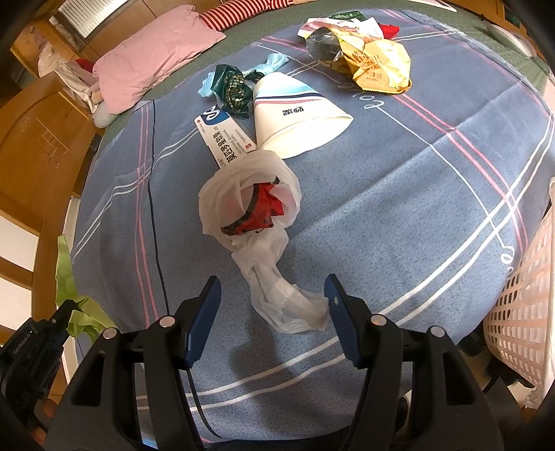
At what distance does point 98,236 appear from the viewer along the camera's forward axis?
26.8 cm

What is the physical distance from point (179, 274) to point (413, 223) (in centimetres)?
20.4

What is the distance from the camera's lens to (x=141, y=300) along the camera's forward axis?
0.624 ft

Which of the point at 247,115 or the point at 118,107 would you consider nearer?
the point at 247,115

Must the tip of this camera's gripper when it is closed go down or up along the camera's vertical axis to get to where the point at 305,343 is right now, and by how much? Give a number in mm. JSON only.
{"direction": "down", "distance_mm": 42}

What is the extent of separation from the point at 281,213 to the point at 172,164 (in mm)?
203

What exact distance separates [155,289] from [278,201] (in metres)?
0.16

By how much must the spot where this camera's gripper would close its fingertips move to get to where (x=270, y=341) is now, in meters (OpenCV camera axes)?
(-0.004, 0.045, 0.006)

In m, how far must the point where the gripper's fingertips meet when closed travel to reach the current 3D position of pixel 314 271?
0.03

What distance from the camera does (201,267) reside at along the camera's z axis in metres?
0.18

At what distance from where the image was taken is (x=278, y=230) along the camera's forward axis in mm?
134

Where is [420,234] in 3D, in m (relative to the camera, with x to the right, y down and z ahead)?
(0.103, 0.006, 0.126)

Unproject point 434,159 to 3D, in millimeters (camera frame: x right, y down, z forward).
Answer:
(137, -57, 140)

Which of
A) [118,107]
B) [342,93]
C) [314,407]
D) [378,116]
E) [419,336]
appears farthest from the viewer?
[118,107]

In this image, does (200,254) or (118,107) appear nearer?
(200,254)

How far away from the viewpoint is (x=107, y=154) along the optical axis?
40.5 cm

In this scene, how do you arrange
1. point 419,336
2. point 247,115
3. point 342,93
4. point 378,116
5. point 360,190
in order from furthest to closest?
point 247,115
point 342,93
point 378,116
point 360,190
point 419,336

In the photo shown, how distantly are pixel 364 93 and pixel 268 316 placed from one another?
0.798 feet

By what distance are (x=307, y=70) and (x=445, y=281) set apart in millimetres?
305

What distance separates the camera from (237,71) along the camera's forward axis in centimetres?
20.1

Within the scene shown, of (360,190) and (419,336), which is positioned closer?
(419,336)

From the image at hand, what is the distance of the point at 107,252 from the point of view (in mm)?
242

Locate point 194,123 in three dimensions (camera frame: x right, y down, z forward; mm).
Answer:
(-124, -155, 283)

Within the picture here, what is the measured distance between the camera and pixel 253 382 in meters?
0.13

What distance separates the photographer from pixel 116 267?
0.22 meters

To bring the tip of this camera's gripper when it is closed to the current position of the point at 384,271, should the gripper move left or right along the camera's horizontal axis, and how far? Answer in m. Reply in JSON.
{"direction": "right", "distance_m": 0.072}

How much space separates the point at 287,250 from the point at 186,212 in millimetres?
121
